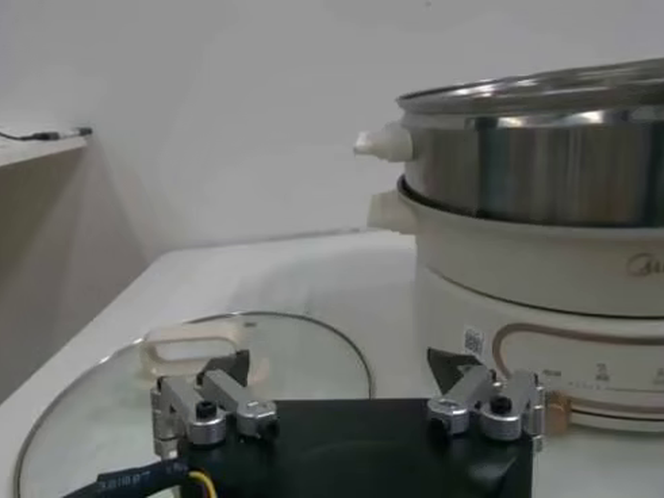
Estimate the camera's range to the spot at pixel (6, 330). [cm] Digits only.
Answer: 87
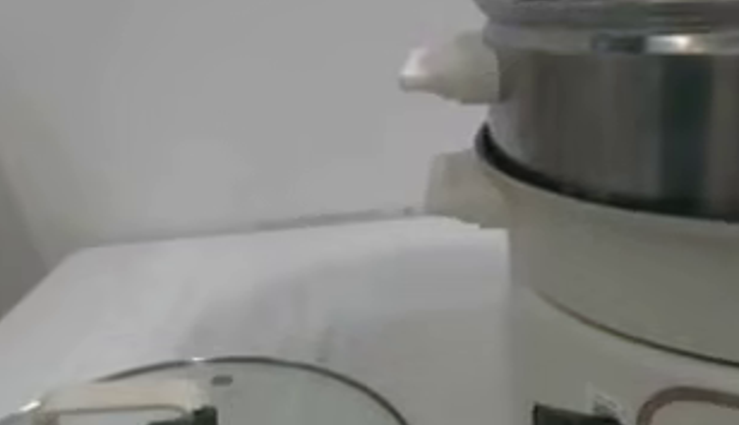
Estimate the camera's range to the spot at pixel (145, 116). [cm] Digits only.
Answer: 75
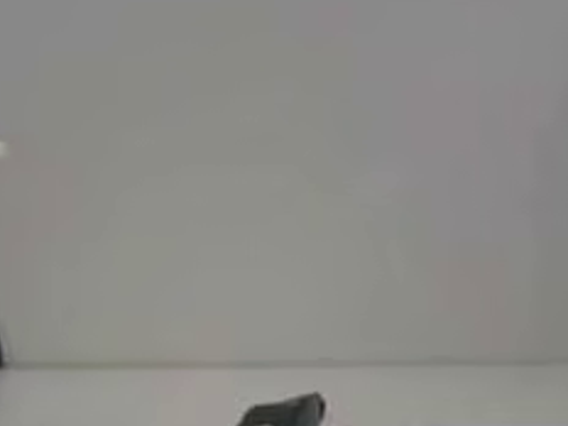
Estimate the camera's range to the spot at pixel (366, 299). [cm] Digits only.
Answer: 69
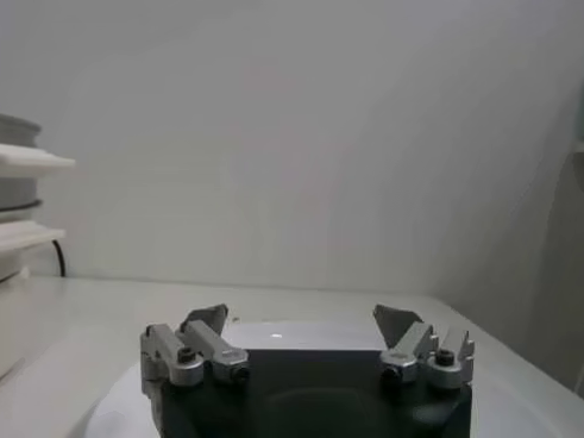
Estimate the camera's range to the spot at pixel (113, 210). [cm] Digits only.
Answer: 65
